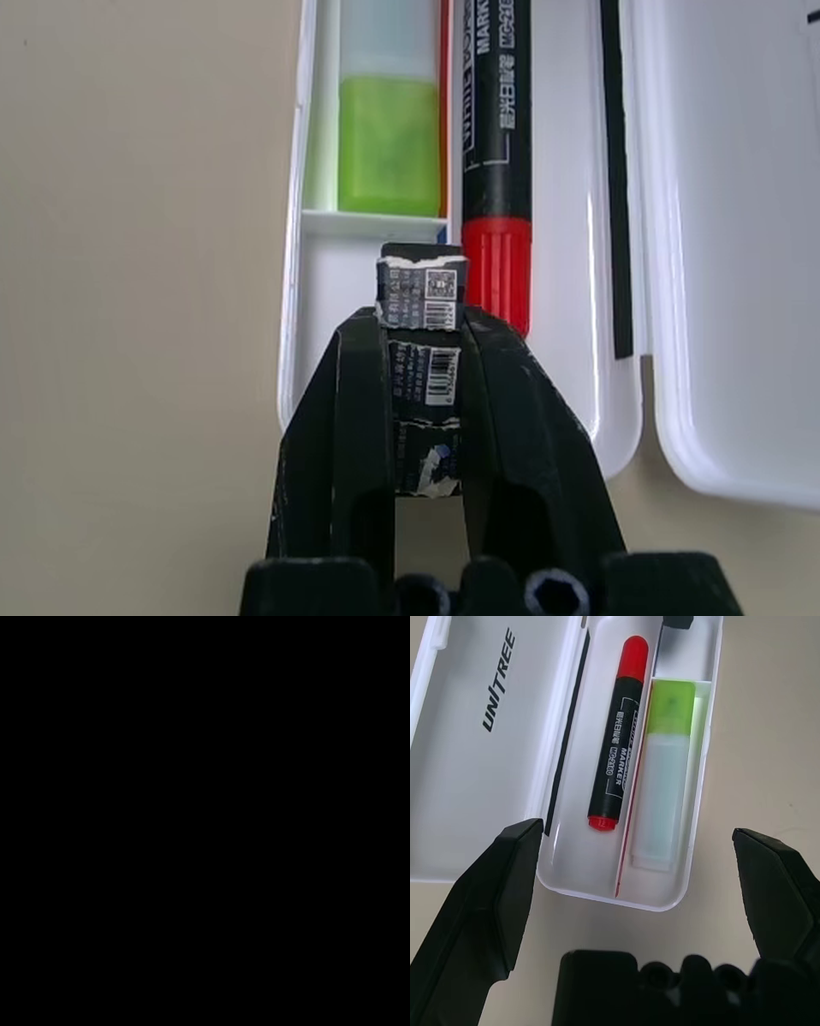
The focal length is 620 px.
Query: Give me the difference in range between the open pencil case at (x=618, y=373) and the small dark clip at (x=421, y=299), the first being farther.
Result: 4 cm
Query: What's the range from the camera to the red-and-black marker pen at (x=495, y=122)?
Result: 16 cm
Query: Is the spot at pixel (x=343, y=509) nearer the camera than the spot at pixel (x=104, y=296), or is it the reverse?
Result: The spot at pixel (x=343, y=509)
